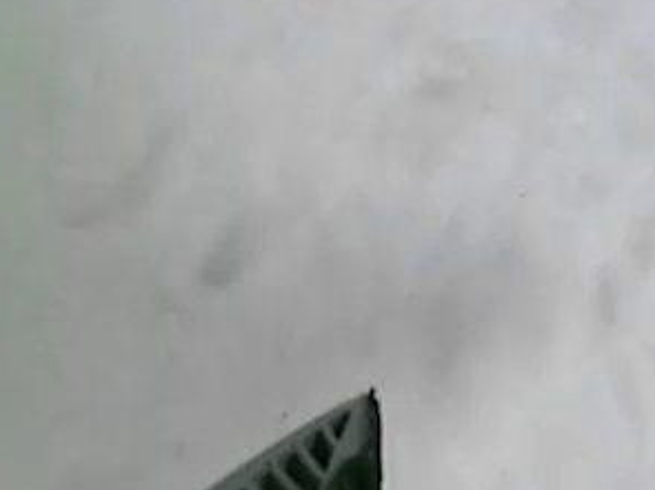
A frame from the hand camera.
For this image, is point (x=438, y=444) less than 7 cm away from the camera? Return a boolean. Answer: false
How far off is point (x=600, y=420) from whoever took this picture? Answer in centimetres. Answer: Roughly 15.6 cm from the viewpoint.
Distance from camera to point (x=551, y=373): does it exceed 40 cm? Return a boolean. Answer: false
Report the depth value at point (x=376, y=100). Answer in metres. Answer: It's about 0.169 m away.
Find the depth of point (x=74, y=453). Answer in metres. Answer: I'd say 0.166 m.
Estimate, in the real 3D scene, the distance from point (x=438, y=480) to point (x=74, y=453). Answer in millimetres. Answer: 58 mm
